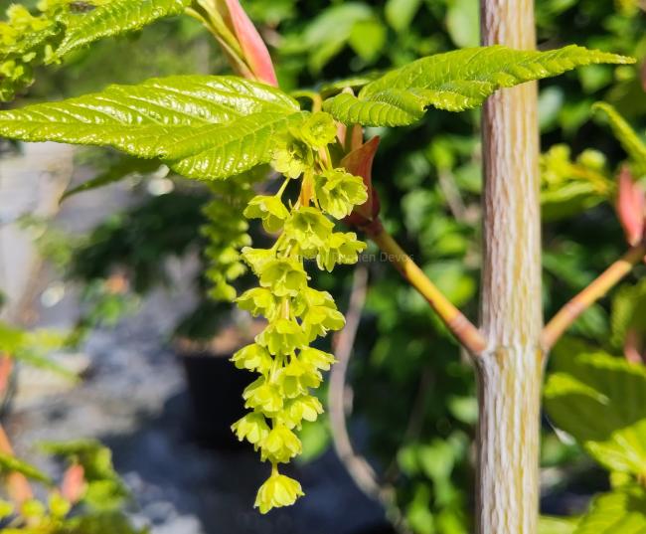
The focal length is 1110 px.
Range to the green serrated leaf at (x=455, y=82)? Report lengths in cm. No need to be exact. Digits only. 19
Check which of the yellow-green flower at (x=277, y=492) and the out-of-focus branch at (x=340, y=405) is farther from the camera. out-of-focus branch
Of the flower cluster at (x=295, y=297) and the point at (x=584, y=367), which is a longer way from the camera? point at (x=584, y=367)
